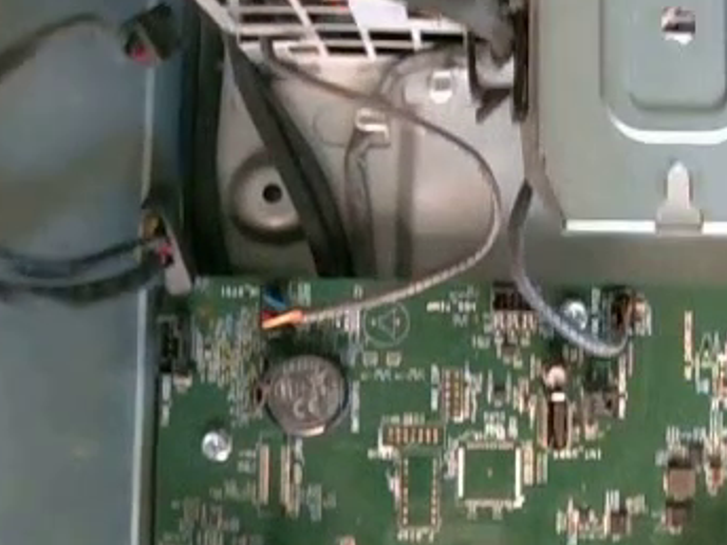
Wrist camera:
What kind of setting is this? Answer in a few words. Inside an electronic device's metal case
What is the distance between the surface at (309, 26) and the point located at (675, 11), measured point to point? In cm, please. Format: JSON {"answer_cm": 10}
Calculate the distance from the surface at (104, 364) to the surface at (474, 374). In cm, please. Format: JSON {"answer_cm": 9}
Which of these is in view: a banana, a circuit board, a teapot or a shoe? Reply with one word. Board
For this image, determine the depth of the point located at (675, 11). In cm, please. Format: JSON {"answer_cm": 14}
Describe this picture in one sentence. A green circuit board with a round coin battery sits inside a metal case, with several dark and grey cables running around it.
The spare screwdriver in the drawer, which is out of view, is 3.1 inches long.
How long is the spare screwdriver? The spare screwdriver is 3.1 inches long.
